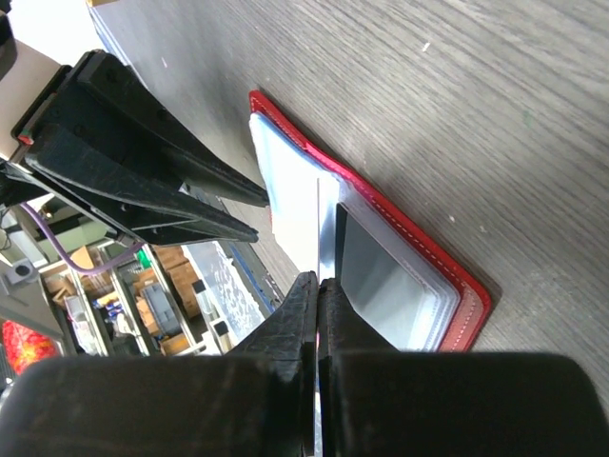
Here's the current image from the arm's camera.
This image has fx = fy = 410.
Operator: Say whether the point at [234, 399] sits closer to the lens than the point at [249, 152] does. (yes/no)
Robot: Yes
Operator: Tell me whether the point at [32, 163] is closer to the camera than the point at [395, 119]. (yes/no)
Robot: No
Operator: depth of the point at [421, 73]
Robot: 11.4 centimeters
